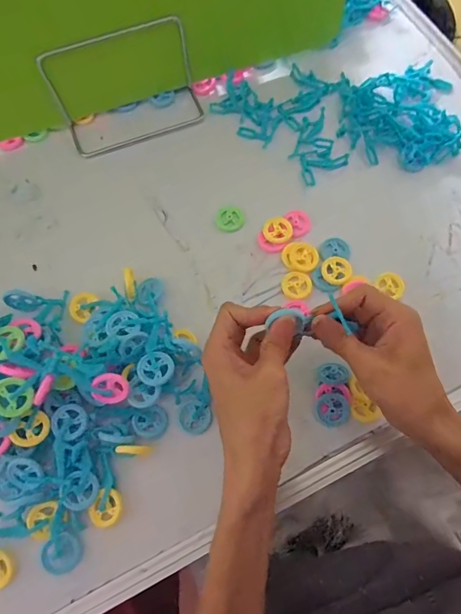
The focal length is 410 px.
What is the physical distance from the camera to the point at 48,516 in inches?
12.52

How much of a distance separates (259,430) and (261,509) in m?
0.06

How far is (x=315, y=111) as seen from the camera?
1.571ft

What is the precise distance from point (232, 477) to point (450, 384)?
0.24 m

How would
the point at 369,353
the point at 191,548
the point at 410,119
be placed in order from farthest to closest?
the point at 410,119 > the point at 191,548 > the point at 369,353

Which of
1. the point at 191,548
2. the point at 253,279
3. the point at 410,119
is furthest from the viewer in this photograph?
the point at 410,119

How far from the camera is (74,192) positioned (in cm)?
45.8

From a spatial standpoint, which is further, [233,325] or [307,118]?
[307,118]

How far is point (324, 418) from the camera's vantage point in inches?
13.51

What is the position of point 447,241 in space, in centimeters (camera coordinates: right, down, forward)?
(22.5, -6.6, 41.9)

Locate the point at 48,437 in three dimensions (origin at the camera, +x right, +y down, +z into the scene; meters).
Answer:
(-0.147, 0.107, 0.328)

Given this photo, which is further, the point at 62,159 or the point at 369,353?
the point at 62,159

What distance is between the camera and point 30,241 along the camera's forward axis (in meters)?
0.43

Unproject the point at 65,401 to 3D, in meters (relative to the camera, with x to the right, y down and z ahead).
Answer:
(-0.137, 0.080, 0.337)

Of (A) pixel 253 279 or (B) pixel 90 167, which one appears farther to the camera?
(B) pixel 90 167

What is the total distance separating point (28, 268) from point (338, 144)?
36.0 centimetres

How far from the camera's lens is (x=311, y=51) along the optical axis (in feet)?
1.69

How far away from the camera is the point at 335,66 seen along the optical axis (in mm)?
514

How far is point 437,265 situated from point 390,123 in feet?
0.56

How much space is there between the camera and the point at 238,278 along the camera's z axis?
41.0 cm

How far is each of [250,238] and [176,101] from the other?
20.1 cm

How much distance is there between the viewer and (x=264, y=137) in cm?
47.3
